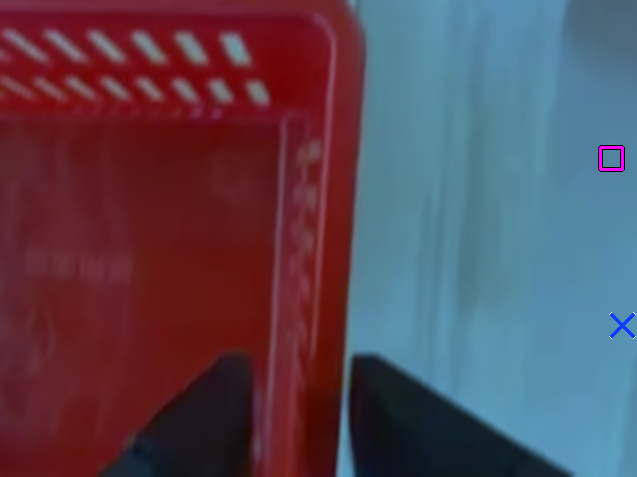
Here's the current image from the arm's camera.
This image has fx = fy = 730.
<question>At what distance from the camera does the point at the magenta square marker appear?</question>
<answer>297 millimetres</answer>
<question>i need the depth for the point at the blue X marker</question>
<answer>301 millimetres</answer>
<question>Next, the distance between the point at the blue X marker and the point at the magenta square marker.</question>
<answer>66 millimetres</answer>
